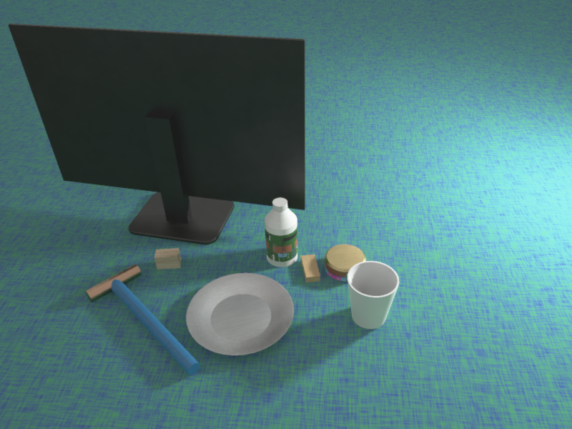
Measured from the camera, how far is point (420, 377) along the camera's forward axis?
0.829 meters

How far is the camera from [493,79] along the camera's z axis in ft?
5.945

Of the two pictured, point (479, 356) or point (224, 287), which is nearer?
point (479, 356)

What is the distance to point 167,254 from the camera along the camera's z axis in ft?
3.408

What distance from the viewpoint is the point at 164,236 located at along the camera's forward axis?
3.693 feet

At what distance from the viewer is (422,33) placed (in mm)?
2251

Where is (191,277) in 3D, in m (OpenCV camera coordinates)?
(-0.198, 0.131, 1.032)

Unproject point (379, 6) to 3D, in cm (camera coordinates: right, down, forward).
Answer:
(49.6, -110.9, 262.2)

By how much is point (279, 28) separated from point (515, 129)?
127.9 centimetres

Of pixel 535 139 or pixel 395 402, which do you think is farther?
pixel 535 139

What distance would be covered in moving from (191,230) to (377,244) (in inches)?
16.80

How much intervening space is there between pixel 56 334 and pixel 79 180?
0.418m

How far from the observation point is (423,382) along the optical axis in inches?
32.36

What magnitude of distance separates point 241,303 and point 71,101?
56.7 cm

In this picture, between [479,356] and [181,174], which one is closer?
[479,356]

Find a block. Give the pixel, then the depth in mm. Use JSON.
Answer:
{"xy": [310, 268], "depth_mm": 1022}

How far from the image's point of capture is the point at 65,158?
116.1 cm

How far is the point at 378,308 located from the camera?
2.842ft

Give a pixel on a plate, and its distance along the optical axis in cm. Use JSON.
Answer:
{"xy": [239, 314], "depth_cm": 94.3}
